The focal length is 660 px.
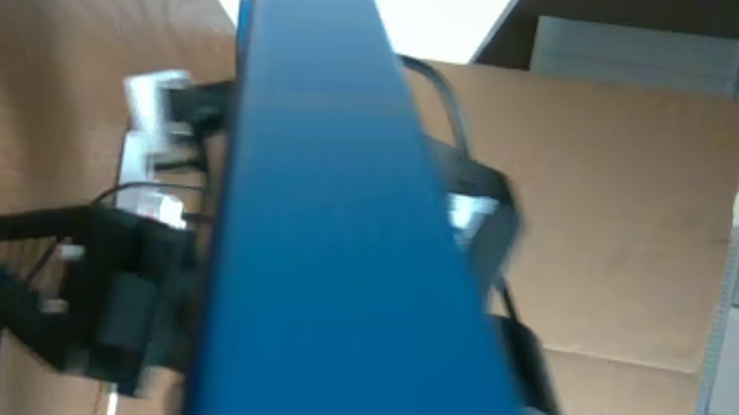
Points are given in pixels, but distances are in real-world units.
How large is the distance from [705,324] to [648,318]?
7.7cm

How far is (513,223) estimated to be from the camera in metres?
0.28

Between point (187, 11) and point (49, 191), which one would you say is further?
point (187, 11)

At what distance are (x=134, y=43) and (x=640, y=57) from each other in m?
2.77

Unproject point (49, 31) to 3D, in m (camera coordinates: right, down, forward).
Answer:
(-0.222, -0.123, 0.441)

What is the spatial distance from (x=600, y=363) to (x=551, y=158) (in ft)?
1.01

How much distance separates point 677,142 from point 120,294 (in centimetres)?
93.3

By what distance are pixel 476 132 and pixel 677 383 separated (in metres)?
0.47

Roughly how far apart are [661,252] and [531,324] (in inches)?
8.17

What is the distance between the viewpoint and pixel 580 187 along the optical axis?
1002mm

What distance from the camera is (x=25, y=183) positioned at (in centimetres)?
43.4

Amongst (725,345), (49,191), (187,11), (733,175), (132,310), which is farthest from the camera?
(725,345)

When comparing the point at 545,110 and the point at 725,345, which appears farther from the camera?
the point at 725,345

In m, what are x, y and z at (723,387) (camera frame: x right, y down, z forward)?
(1.480, 0.765, 2.906)

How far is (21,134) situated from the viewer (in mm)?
420

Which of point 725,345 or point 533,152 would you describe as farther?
point 725,345

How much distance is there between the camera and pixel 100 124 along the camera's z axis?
55.0 cm

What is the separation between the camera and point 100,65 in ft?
1.75

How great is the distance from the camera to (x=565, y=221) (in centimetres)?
100.3

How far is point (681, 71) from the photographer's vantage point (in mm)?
2966

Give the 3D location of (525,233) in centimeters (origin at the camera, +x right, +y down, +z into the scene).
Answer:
(22.6, 4.1, 100.8)

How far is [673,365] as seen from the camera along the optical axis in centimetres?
99.5

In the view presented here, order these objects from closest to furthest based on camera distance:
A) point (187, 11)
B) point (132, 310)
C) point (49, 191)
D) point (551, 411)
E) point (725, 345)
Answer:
point (132, 310)
point (551, 411)
point (49, 191)
point (187, 11)
point (725, 345)
